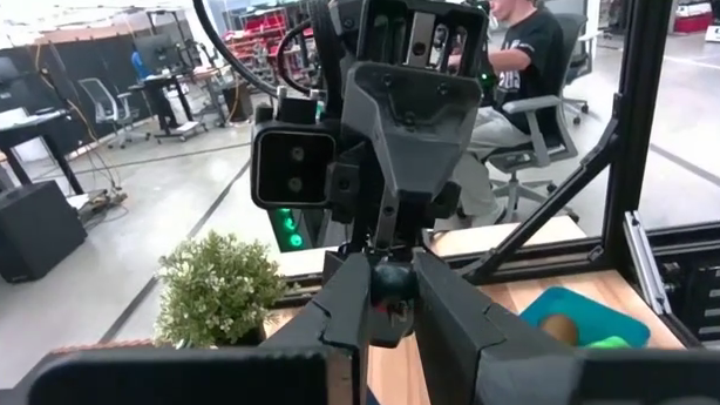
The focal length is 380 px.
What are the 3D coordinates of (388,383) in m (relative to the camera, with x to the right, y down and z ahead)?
(0.040, 0.252, 0.526)

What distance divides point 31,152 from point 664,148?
5.521 m

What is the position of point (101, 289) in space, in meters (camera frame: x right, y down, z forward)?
(-1.725, 0.579, 2.514)

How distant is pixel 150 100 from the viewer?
5.241 m

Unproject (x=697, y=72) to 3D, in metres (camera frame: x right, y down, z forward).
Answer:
(3.871, -1.495, 4.317)

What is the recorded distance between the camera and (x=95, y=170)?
4.447 meters

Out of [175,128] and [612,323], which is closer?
[612,323]

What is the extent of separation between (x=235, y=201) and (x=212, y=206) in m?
0.208

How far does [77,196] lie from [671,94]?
6.003m

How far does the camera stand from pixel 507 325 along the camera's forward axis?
65 mm

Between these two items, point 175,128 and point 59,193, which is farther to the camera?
point 175,128

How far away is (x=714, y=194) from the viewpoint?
2.240m

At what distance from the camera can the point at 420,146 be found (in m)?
0.160

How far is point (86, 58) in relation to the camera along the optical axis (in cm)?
464.6

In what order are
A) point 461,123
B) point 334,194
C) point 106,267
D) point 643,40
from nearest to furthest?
point 461,123 < point 334,194 < point 643,40 < point 106,267

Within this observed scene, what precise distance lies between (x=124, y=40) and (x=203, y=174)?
7.971ft

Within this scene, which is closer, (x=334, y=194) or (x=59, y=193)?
(x=334, y=194)

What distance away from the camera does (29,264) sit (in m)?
2.682

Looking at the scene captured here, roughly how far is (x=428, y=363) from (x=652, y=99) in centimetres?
58.3

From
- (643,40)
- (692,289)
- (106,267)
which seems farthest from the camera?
(106,267)

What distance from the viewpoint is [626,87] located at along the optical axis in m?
0.505

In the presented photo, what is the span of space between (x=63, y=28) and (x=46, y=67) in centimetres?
135.6

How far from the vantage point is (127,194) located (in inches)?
160.35
